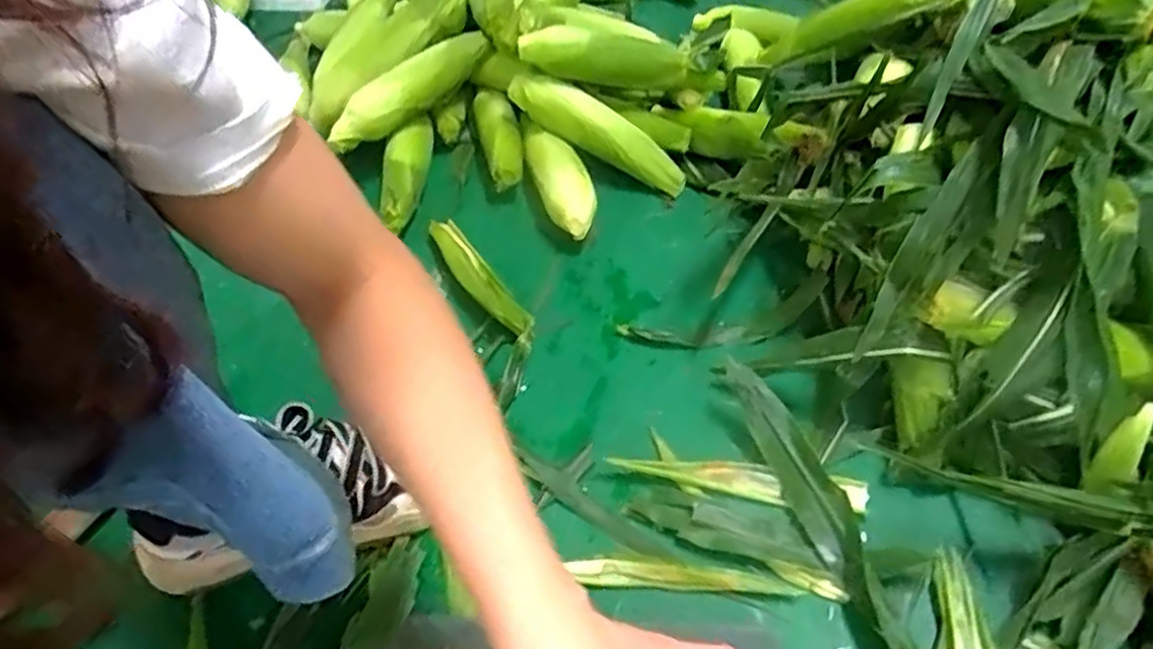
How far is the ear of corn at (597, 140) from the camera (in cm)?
82.1
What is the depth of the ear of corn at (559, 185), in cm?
79.9
